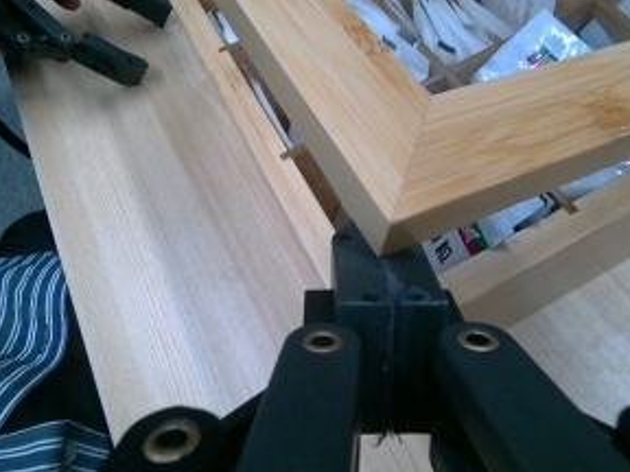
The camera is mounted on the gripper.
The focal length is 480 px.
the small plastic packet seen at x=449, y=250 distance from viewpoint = 15.8 centimeters
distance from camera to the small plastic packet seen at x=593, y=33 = 19.2 centimeters
